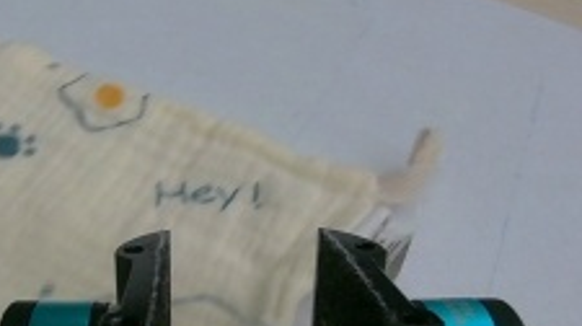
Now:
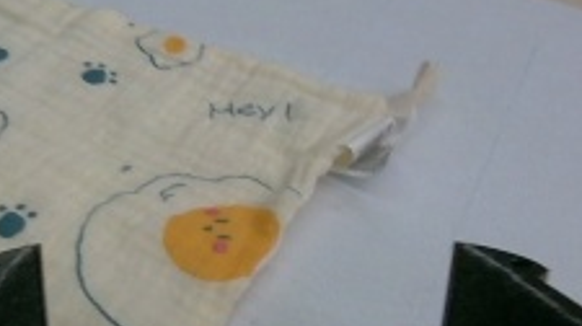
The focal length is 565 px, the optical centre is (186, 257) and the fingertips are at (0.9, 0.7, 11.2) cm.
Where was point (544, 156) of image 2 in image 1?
[564, 246]
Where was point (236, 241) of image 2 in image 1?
out of view
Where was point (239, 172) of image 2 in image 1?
[194, 291]
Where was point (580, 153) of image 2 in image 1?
out of view
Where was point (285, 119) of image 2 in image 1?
[252, 207]
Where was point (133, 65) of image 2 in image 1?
[55, 128]
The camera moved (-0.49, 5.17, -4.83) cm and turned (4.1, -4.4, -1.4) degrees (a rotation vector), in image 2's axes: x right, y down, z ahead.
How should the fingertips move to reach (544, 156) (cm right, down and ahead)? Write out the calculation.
Same point in image 1: (564, 246)
Lens distortion: small
Corrected for the turn = (564, 246) rotated by (-4.1, 4.4, 1.4) degrees = (631, 297)
Parallax in y = 297 - 156 = 141 px
Pixels from centre = 297 - 257 = 40 px
Depth = (focal length · move down - pixels from centre · move ahead) / parallax = (565 · 5.17 - 40 · (-4.83)) / 141 = (2921.05 - (-193.2)) / 141 = 3114.25 / 141 = 22.1 cm
Right of the camera ≈ 14.2 cm
Down from the camera ≈ -4.0 cm
Offset = (right, down, depth) - fingertips = (14.2, -4.0, 22.1) - (0.9, 0.7, 11.2) = (13.3, -4.7, 10.9) cm
Between the fingers? no
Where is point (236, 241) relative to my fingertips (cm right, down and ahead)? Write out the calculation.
Same point in image 1: out of view, so can't triangulate
Depth ≈ 18.3 cm
Right of the camera = (x - centre x) · depth / focal length = (236 - 186) · 18.3 / 565 = 1.6 cm
Down from the camera = (y - centre y) · depth / focal length = (241 - 257) · 18.3 / 565 = -0.5 cm
Offset = (right, down, depth) - fingertips = (1.6, -0.5, 18.3) - (0.9, 0.7, 11.2) = (0.7, -1.2, 7.1) cm
Between the fingers? no
